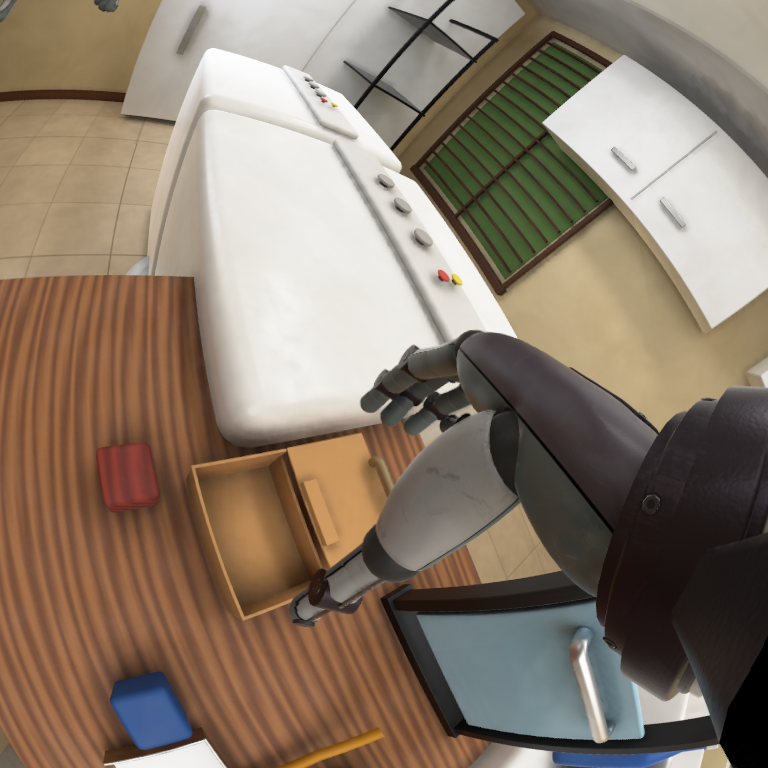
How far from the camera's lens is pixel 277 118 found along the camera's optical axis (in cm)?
63.9

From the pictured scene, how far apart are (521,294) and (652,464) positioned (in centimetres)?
267.1

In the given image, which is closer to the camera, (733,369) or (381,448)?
(381,448)

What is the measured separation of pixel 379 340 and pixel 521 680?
0.408 m

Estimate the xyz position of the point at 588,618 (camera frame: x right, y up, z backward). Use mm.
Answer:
(147, -168, -174)

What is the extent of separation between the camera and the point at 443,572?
0.393 meters

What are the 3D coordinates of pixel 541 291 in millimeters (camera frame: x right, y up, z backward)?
(1171, 688, -2296)

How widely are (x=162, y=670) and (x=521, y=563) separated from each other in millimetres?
1925

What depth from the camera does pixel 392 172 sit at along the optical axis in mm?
819

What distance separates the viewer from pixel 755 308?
115.7cm

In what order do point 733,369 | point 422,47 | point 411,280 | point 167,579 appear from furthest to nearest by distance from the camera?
1. point 422,47
2. point 733,369
3. point 411,280
4. point 167,579

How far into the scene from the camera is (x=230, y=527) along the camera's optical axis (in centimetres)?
27.4

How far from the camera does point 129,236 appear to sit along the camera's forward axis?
3.708 feet

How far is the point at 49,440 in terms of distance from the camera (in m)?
0.198

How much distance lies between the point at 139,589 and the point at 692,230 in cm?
231.6

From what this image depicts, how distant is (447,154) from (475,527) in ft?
11.494

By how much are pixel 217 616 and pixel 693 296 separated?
7.025ft

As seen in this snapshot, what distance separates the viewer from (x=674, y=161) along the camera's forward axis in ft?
3.713

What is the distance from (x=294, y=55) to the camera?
1512mm

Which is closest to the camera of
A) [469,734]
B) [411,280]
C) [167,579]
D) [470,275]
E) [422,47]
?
[167,579]

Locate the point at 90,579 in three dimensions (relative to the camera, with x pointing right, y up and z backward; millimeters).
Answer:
(-240, -160, -173)

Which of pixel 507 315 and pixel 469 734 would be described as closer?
pixel 469 734

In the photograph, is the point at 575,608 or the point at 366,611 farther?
the point at 366,611
